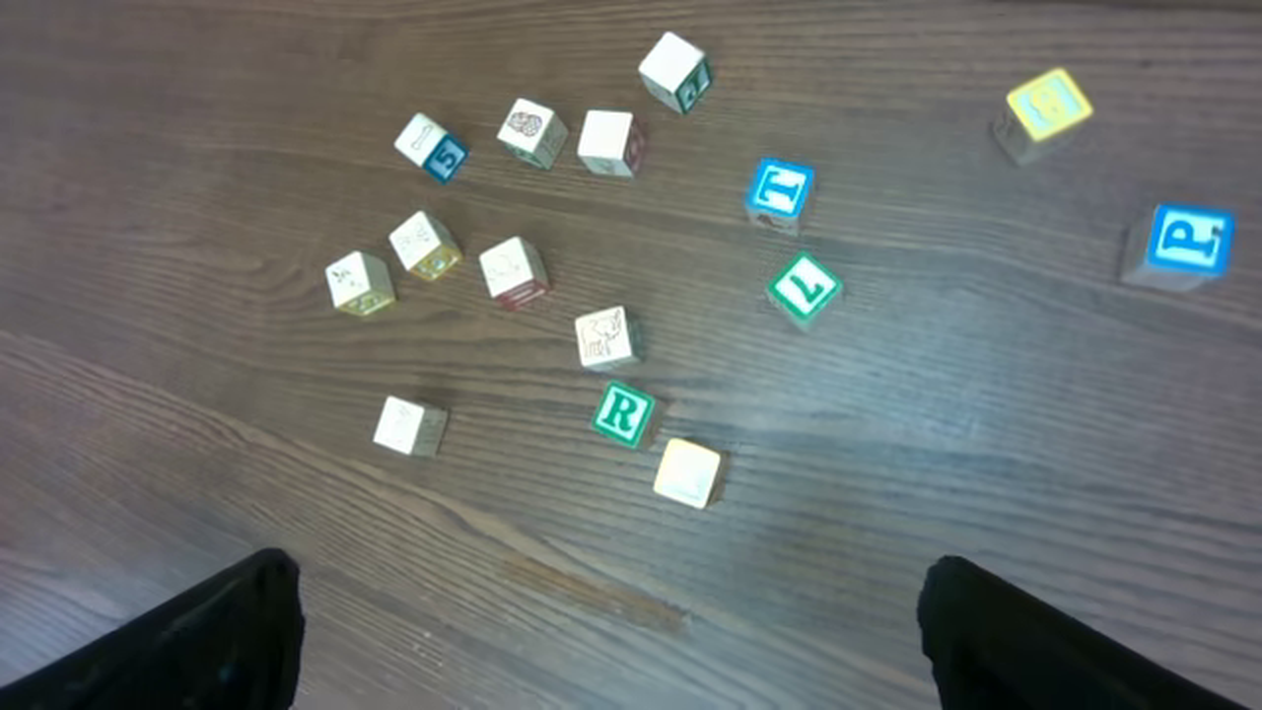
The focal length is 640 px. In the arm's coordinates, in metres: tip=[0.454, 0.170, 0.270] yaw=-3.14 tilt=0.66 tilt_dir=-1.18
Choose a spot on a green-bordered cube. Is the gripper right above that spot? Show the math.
Green-bordered cube: at (803, 286)
Where the gripper would land: (765, 498)
Gap right in the picture ≈ 0.025 m
Gap up in the picture ≈ 0.112 m
Picture right, in the arm's axes = (cos(yaw), sin(yaw)) = (cos(-3.14), sin(-3.14)) = (-1.000, -0.002)
Picture up, in the arm's axes = (-sin(yaw), cos(yaw)) = (0.002, -1.000)
Move = gap right · picture right + gap up · picture up = 0.025 · (-1.000, -0.002) + 0.112 · (0.002, -1.000) = (-0.025, -0.112) m
New position = tip + move = (0.454, 0.170) + (-0.025, -0.112) = (0.429, 0.058) m
Distance to move = √((-0.025)² + (-0.112)²) = 0.115 m
Lined up (within 0.02 m)? 0.115 ≥ 0.02, so no
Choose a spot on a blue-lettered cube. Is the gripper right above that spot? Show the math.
Blue-lettered cube: at (781, 184)
Where the gripper would land: (765, 498)
Gap right in the picture ≈ 0.016 m
Gap up in the picture ≈ 0.171 m
Picture right, in the arm's axes = (cos(yaw), sin(yaw)) = (cos(-3.14), sin(-3.14)) = (-1.000, -0.002)
Picture up, in the arm's axes = (-sin(yaw), cos(yaw)) = (0.002, -1.000)
Move = gap right · picture right + gap up · picture up = 0.016 · (-1.000, -0.002) + 0.171 · (0.002, -1.000) = (-0.016, -0.171) m
New position = tip + move = (0.454, 0.170) + (-0.016, -0.171) = (0.438, -0.001) m
Distance to move = √((-0.016)² + (-0.171)²) = 0.172 m
Lined up (within 0.02 m)? 0.172 ≥ 0.02, so no
